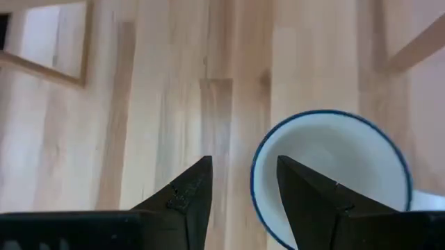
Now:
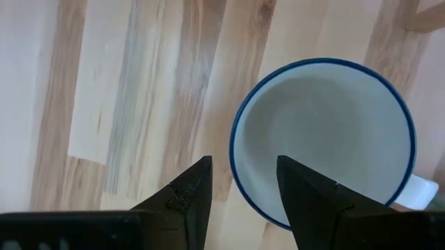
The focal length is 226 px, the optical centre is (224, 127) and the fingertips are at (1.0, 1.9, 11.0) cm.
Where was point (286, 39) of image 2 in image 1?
[287, 100]
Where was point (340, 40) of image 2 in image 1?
[332, 93]
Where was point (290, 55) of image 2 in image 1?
[294, 112]
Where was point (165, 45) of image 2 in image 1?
[190, 124]
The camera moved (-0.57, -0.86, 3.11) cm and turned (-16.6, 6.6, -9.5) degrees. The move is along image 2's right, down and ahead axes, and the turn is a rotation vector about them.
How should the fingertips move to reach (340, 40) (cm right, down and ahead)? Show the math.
Match in image 1: (332, 93)
Lens distortion: small
Without the rotation = (332, 93) rotated by (16.6, -6.6, 9.5) degrees = (318, 42)
Disparity in x = 318 - 340 = -22 px
Pixels from centre = 318 - 224 = 94 px
Depth = (focal length * move right - pixels from centre * move ahead) / disparity = (226 * (-0.57) - 94 * 3.11) / (-22) = (-128.82 - 292.34) / (-22) = -421.16 / (-22) = 19.1 cm
Right of the camera = (x - centre x) * depth / focal length = (340 - 224) * 19.1 / 226 = 9.8 cm
Down from the camera = (y - centre y) * depth / focal length = (40 - 127) * 19.1 / 226 = -7.4 cm
From the fingertips = (right, down, depth) - fingertips = (9.8, -7.4, 19.1) - (1.0, 1.9, 11.0) = (8.8, -9.3, 8.1) cm
Between the fingers? no
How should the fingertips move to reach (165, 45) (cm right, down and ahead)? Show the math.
Match in image 1: (190, 124)
Lens distortion: small
Without the rotation = (190, 124) rotated by (16.6, -6.6, 9.5) degrees = (167, 47)
Disparity in x = 167 - 165 = 2 px, too small to triangulate
Estimated depth ≈ 21.1 cm
Right of the camera = (x - centre x) * depth / focal length = (165 - 224) * 21.1 / 226 = -5.5 cm
Down from the camera = (y - centre y) * depth / focal length = (45 - 127) * 21.1 / 226 = -7.7 cm
From the fingertips = (right, down, depth) - fingertips = (-5.5, -7.7, 21.1) - (1.0, 1.9, 11.0) = (-6.5, -9.6, 10.1) cm
Between the fingers? no
